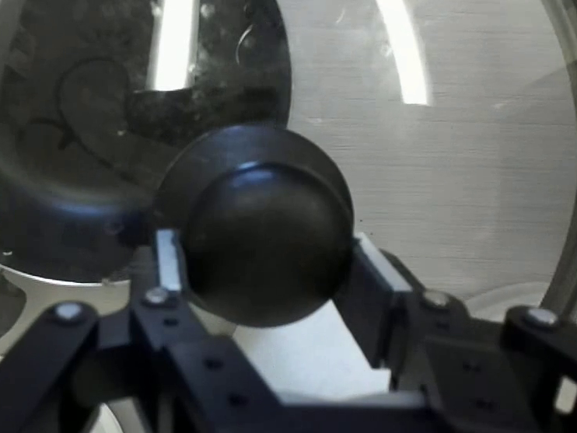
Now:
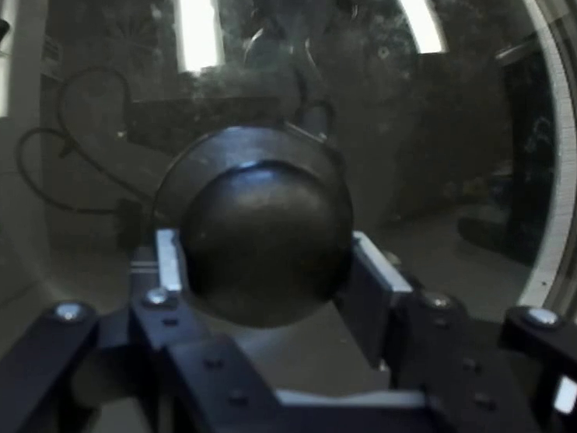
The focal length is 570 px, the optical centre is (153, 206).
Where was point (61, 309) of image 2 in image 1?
on the gripper
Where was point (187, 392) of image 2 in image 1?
on the gripper
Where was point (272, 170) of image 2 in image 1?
moved
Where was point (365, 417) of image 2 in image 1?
on the gripper
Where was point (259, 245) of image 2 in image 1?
moved
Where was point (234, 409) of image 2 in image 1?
on the gripper
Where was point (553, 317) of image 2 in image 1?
on the gripper
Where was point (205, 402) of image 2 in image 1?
on the gripper
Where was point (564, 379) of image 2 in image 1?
on the gripper
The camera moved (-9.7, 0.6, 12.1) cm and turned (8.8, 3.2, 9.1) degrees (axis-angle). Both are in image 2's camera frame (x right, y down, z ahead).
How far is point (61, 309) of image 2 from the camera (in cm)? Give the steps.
Same point in image 1: it moves with the camera, so can't triangulate
Depth by eye ≈ 11.7 cm
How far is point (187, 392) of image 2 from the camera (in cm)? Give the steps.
Same point in image 1: it moves with the camera, so can't triangulate
Depth by eye ≈ 9.3 cm
